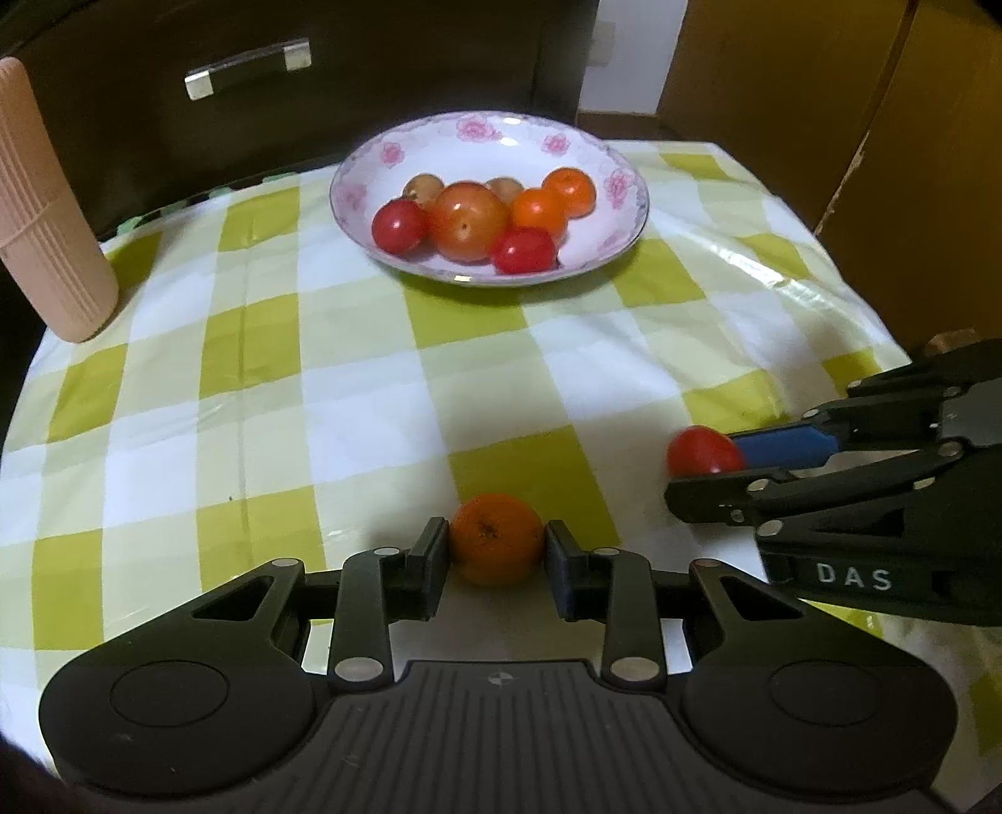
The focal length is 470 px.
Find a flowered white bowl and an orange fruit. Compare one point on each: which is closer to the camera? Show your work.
Flowered white bowl: pixel (468, 145), depth ≈ 29.2 cm
Orange fruit: pixel (495, 532), depth ≈ 14.2 cm
Comparison: 14.2 < 29.2
Answer: orange fruit
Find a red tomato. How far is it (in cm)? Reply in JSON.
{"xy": [701, 450], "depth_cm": 17.3}
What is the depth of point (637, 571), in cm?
9.3
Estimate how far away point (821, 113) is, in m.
0.46
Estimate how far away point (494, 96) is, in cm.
32.7
